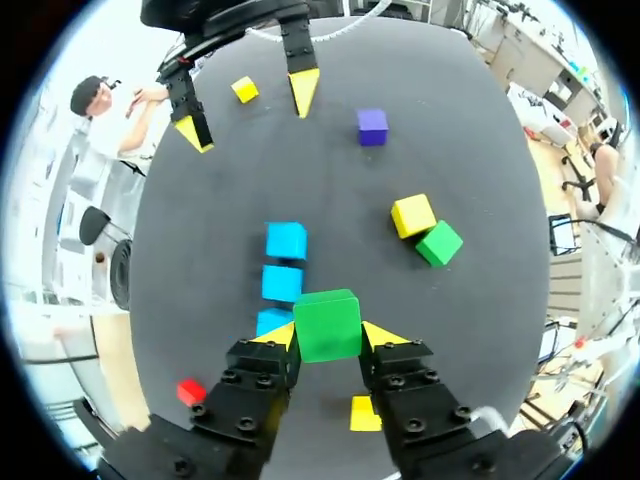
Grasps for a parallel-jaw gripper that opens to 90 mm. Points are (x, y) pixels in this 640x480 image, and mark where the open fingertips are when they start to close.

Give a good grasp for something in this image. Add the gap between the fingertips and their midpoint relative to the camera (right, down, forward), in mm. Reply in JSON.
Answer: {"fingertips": [[263, 234], [321, 252]], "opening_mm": 66, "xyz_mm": [-40, -2, 211]}

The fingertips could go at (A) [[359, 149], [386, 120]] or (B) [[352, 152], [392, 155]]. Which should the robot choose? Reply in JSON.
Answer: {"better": "A", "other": "misses"}

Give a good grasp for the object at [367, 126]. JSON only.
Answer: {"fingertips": [[349, 133], [393, 132]]}

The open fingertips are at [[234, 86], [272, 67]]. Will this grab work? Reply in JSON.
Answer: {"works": false, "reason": "misses"}

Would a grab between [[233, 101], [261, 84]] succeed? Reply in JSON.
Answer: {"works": true}

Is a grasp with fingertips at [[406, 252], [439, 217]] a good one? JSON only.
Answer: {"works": true}

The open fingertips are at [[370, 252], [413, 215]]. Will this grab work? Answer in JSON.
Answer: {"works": false, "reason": "finger_hits_object"}

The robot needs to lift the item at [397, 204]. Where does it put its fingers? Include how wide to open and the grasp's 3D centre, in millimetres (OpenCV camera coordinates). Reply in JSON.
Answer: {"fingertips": [[399, 251], [438, 215]], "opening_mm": 58, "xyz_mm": [89, -12, 195]}

